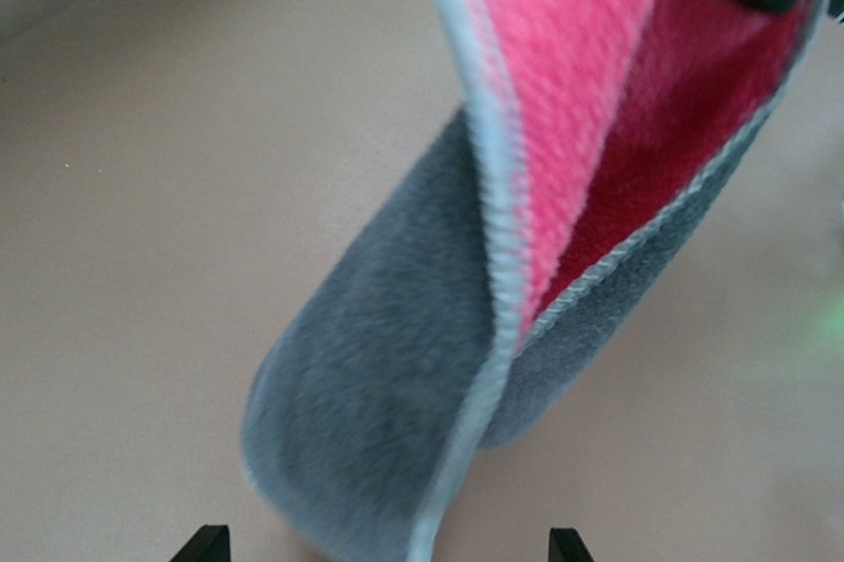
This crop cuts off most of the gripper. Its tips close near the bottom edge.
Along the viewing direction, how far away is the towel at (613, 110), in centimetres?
14.5 centimetres
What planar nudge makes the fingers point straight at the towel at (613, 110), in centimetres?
6.1 centimetres right and 12.4 centimetres up
